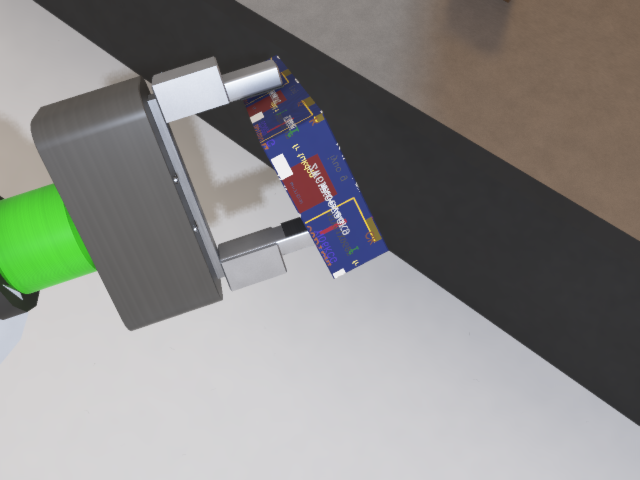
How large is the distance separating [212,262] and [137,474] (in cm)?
29.6

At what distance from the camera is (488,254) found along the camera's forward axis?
60.1 centimetres

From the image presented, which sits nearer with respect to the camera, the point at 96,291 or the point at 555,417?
the point at 555,417

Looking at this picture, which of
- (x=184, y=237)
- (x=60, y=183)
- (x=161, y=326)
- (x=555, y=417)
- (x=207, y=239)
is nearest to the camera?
(x=60, y=183)

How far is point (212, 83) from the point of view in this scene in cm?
38.0

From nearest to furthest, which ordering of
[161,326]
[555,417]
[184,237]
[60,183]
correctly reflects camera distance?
[60,183]
[184,237]
[555,417]
[161,326]

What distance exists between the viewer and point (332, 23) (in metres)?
2.000

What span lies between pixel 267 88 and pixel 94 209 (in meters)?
0.123

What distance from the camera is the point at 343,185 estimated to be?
349mm

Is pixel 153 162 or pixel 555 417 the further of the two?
pixel 555 417

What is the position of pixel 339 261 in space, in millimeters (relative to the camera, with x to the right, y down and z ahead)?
(11, 12, 369)

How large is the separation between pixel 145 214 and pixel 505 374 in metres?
0.422

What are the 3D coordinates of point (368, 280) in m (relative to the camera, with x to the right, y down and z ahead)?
(0.053, 0.044, 0.718)

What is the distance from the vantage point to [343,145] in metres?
0.644

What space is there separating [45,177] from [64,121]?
48.1cm

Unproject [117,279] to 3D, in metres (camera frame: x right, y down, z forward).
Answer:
(-0.124, 0.024, 0.404)

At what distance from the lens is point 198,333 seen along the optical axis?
69.3 centimetres

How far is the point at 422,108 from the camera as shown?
181.8 centimetres

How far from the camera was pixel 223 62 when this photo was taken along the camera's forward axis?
69.5 centimetres

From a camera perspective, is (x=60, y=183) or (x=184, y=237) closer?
(x=60, y=183)

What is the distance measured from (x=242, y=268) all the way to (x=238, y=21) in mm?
291

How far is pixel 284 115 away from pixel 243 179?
44.4 centimetres

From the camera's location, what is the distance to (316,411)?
64.7cm
